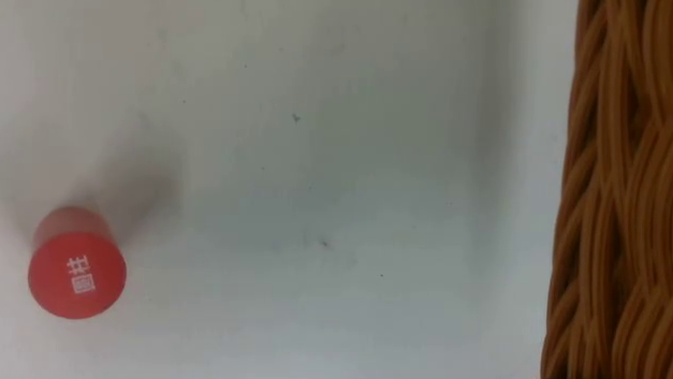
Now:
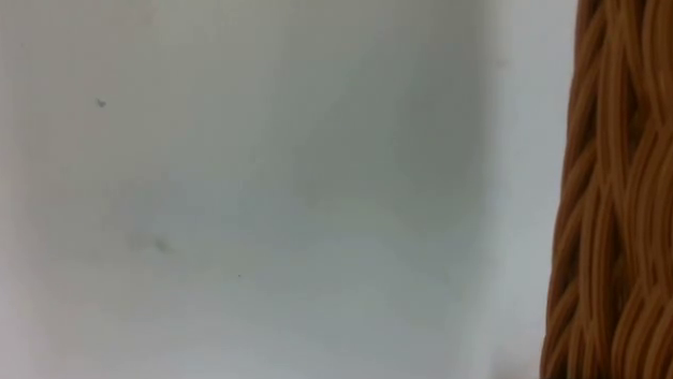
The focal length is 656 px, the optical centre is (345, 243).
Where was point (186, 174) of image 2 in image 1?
[349, 188]
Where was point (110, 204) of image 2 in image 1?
[288, 209]
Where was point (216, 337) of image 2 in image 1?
[356, 331]
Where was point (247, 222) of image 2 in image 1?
[391, 234]
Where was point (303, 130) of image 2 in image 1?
[445, 158]
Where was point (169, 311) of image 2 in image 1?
[322, 304]
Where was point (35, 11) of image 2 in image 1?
[252, 43]
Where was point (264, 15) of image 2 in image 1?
[426, 57]
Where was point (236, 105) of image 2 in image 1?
[395, 133]
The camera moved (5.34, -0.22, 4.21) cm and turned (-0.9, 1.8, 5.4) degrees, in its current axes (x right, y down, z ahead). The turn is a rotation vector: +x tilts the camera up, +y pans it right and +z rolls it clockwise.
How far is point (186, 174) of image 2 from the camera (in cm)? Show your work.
Same point in image 1: (349, 188)
Lens distortion: small
Corrected for the turn = (349, 188) rotated by (0.9, -1.8, -5.4) degrees = (323, 178)
Parallax in x = 323 - 186 = 137 px
Pixels from centre = 323 - 345 = -22 px
Depth = (focal length * move right - pixels from centre * move ahead) / parallax = (656 * 5.34 - (-22) * 4.21) / 137 = (3503.04 - (-92.62)) / 137 = 3595.66 / 137 = 26.2 cm
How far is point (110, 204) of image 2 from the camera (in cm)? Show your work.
Same point in image 1: (288, 209)
Lens distortion: small
Corrected for the turn = (288, 209) rotated by (0.9, -1.8, -5.4) degrees = (264, 205)
Parallax in x = 264 - 110 = 154 px
Pixels from centre = 264 - 345 = -81 px
Depth = (focal length * move right - pixels from centre * move ahead) / parallax = (656 * 5.34 - (-81) * 4.21) / 154 = (3503.04 - (-341.01)) / 154 = 3844.05 / 154 = 25.0 cm
